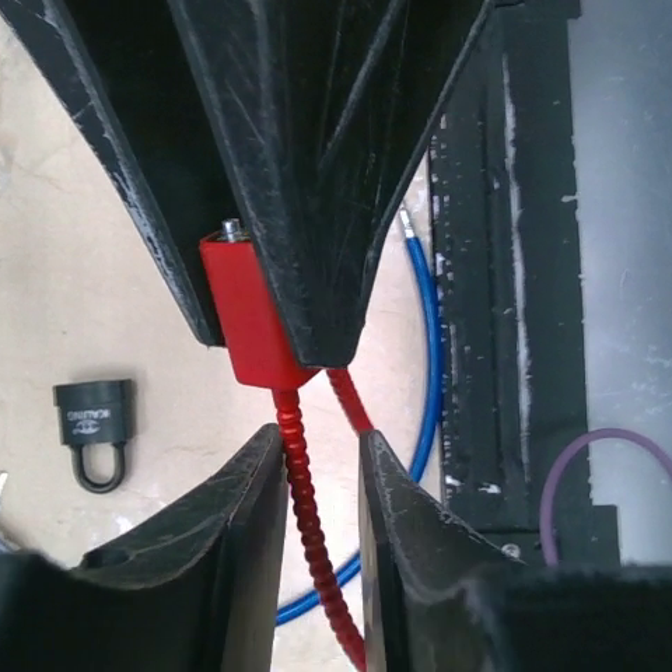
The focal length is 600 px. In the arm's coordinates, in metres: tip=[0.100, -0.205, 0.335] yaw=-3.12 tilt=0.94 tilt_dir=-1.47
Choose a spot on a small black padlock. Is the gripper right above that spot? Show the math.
Small black padlock: at (95, 412)
Spot straight below the gripper: (382, 410)
Offset right in the image ~ -0.218 m
Offset up in the image ~ -0.002 m
Image right, in the arm's axes = (cos(yaw), sin(yaw)) = (cos(-3.12), sin(-3.12)) = (-1.000, -0.022)
Image up, in the arm's axes = (-sin(yaw), cos(yaw)) = (0.022, -1.000)
Move = offset right * image right + offset up * image up = -0.218 * (-1.000, -0.022) + (-0.002) * (0.022, -1.000) = (0.218, 0.007) m
New position = tip + move = (0.100, -0.205) + (0.218, 0.007) = (0.318, -0.198) m
Distance to move = sqrt(0.218**2 + 0.007**2) = 0.218 m
Lined up (within 0.02 m)? 0.218 >= 0.02, so no
